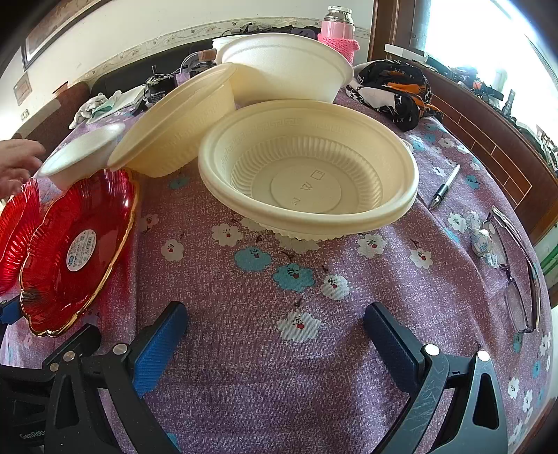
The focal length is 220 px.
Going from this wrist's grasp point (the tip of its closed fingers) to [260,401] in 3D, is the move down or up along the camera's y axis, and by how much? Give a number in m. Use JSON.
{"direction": "down", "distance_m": 0.043}

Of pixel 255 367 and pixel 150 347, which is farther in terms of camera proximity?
pixel 255 367

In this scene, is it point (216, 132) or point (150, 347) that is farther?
point (216, 132)

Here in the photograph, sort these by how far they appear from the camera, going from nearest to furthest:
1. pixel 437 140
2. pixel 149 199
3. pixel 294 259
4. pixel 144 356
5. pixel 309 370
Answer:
pixel 144 356, pixel 309 370, pixel 294 259, pixel 149 199, pixel 437 140

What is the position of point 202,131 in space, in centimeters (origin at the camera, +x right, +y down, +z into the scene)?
(-5.3, -8.0, 13.4)

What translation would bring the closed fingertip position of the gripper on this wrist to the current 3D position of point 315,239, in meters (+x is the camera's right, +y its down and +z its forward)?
(0.023, -0.038, 0.002)

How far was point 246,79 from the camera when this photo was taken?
5.80 inches

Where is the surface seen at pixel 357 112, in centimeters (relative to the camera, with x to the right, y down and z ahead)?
(7.1, -11.1, 15.2)

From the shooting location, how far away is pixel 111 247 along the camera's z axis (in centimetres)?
13.1

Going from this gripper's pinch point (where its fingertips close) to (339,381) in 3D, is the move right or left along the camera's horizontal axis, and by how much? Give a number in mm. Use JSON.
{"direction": "right", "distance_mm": 31}

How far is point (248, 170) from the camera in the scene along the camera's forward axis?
0.524 ft

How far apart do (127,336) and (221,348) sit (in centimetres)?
5.7

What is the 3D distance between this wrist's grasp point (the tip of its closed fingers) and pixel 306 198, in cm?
7.7

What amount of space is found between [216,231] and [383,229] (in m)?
0.119

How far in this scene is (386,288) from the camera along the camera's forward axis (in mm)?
118

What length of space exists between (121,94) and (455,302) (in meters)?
0.814

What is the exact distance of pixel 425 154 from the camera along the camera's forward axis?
8.13 inches

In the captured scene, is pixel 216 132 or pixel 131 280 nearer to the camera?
pixel 131 280

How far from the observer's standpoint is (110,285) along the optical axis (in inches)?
4.42

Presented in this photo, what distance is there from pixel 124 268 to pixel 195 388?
8.9 cm

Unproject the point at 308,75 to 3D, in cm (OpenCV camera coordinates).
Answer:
(3.0, -15.0, 15.0)

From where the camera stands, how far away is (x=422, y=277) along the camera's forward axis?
0.121 metres

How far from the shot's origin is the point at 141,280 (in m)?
0.122

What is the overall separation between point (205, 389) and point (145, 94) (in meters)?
0.484

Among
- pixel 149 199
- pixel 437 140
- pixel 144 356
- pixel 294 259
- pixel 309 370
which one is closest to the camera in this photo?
pixel 144 356

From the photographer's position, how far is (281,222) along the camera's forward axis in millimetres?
91

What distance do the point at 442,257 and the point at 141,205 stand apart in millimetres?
250
